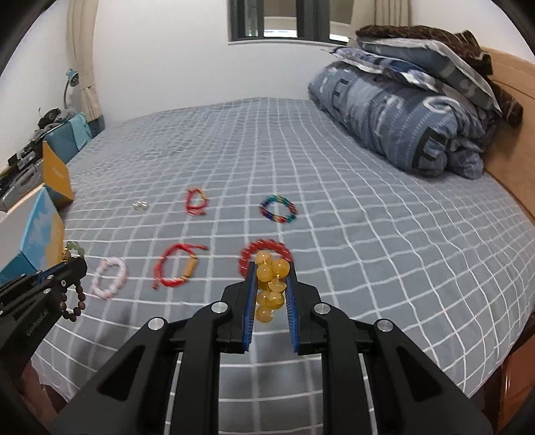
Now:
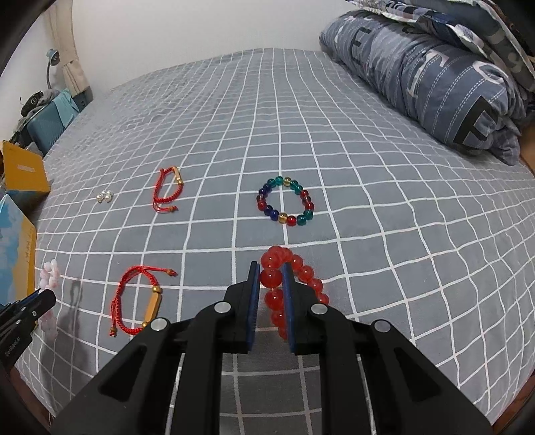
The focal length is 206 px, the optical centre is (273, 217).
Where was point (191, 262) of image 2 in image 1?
[218, 243]
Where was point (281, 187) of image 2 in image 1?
[275, 202]
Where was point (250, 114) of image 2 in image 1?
[251, 156]
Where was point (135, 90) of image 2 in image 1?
[147, 126]
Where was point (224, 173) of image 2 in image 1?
[236, 194]
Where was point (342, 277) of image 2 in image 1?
[315, 248]
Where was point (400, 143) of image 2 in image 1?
[364, 173]
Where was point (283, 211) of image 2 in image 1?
[277, 214]
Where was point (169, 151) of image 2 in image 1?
[191, 178]
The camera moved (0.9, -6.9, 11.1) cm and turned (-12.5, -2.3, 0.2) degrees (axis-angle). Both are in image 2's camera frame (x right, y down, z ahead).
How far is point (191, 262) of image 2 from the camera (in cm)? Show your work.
Match in image 1: (218, 243)
Lens distortion: too large to triangulate
Estimated depth ~ 17.9 cm
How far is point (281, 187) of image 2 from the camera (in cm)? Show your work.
Match in image 1: (275, 202)
Lens distortion: small
With the camera's turn undone = (275, 202) rotated by (12.5, 2.3, -0.2) degrees = (283, 155)
Disparity in y = 155 - 187 = -32 px
Pixels from centre = 155 - 217 = -62 px
Depth = (focal length * move down - pixels from centre * move ahead) / disparity = (206 * (-6.9) - (-62) * 11.1) / (-32) = (-1421.4 - (-688.2)) / (-32) = -733.2 / (-32) = 22.9 cm
